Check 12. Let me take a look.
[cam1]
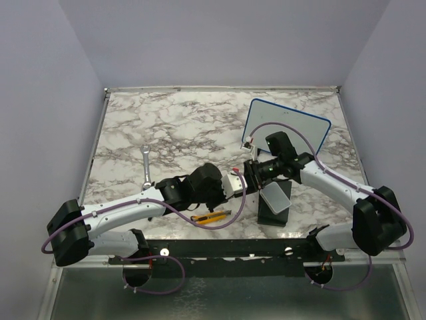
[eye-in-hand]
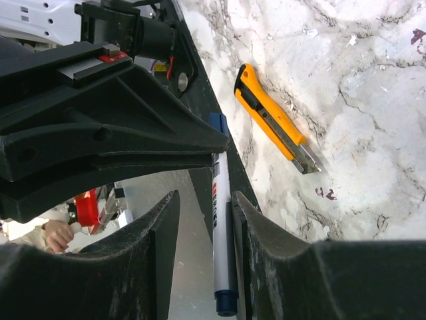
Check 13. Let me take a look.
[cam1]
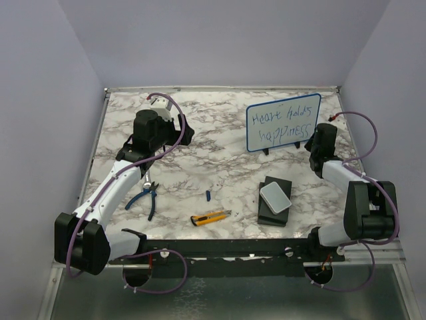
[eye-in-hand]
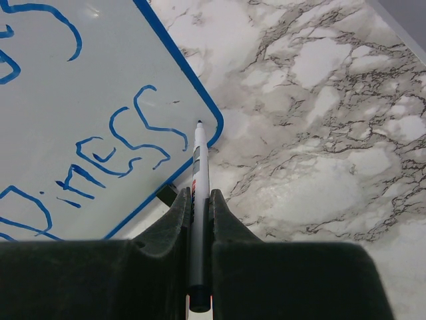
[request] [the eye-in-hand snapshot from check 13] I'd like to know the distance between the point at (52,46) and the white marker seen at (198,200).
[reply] The 3D distance between the point at (52,46) and the white marker seen at (198,200) comes to 10 cm.
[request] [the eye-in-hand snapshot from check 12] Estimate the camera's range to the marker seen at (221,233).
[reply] Measured from the camera, the marker seen at (221,233) is 13 cm away.
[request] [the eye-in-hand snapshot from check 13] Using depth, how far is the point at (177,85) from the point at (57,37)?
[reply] The distance of the point at (177,85) from the point at (57,37) is about 7 cm.
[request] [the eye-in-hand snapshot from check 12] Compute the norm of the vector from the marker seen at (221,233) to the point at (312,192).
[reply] Straight-line distance, the marker seen at (221,233) to the point at (312,192): 16 cm.
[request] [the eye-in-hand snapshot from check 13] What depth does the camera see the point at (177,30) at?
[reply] The point at (177,30) lies at roughly 28 cm from the camera.
